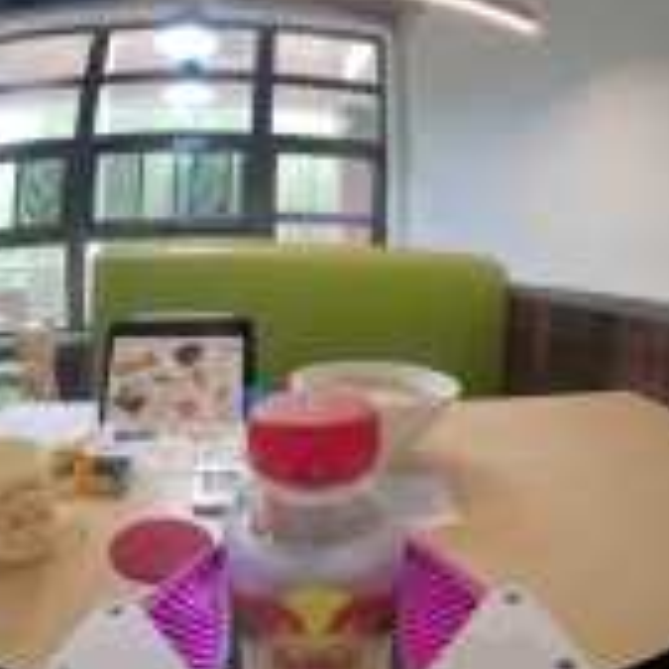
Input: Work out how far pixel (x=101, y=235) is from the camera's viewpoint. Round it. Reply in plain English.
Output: The photo places pixel (x=101, y=235) at a depth of 265 cm.
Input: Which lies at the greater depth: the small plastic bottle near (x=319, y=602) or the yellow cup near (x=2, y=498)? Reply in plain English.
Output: Between the small plastic bottle near (x=319, y=602) and the yellow cup near (x=2, y=498), the more distant from the lens is the yellow cup.
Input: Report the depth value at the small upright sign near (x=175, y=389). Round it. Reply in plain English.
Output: The distance between the camera and the small upright sign near (x=175, y=389) comes out to 62 cm.
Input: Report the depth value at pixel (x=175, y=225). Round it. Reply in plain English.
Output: The scene depth at pixel (x=175, y=225) is 279 cm.
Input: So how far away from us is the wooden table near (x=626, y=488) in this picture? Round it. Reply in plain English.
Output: The distance between the camera and the wooden table near (x=626, y=488) comes out to 40 cm.
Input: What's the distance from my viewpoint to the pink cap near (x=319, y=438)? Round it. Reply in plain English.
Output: Measured from the camera, the pink cap near (x=319, y=438) is 9 cm away.
